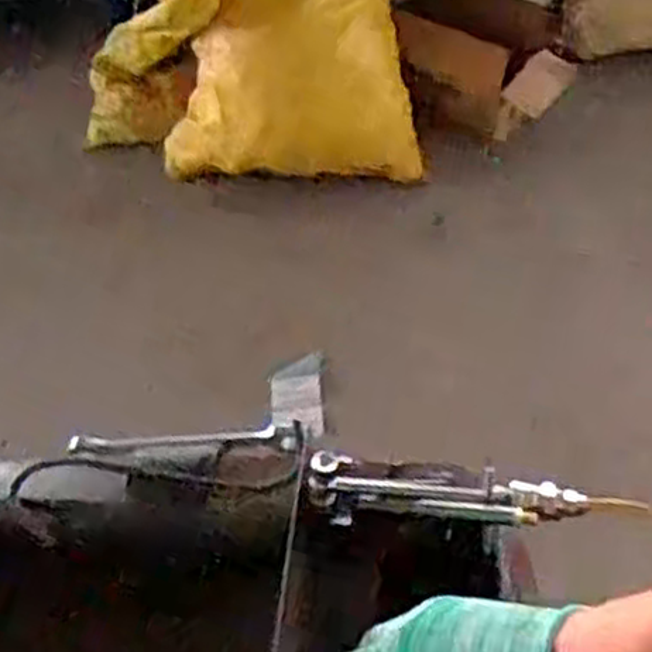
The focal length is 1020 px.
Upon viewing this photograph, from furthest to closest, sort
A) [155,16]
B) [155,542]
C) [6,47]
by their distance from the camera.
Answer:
[6,47], [155,16], [155,542]

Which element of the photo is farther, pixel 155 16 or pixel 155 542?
pixel 155 16

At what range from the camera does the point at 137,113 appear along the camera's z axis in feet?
6.41

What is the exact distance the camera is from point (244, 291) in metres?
1.96

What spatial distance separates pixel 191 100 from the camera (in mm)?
1846

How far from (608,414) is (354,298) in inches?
19.87

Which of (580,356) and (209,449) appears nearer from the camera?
(209,449)

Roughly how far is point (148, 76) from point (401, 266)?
58.1cm

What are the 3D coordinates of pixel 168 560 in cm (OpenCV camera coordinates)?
(-10.4, 15.5, 69.8)

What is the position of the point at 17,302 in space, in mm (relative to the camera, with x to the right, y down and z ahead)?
(-569, -45, 1932)

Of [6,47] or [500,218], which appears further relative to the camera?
[6,47]

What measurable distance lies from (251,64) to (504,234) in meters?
0.53

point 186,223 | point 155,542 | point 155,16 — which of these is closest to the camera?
point 155,542

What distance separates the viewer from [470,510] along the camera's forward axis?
63.5 cm

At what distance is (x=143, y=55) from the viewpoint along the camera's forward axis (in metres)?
1.84

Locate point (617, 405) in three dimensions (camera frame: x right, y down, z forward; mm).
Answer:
(520, 143, 1805)

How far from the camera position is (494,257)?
5.962 feet

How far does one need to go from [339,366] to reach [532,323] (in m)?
0.36

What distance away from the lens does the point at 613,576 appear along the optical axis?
44.58 inches

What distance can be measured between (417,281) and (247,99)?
17.50 inches

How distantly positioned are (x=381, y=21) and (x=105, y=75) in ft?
1.83

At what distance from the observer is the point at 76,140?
1.86 metres

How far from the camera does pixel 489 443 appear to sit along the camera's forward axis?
1950 millimetres
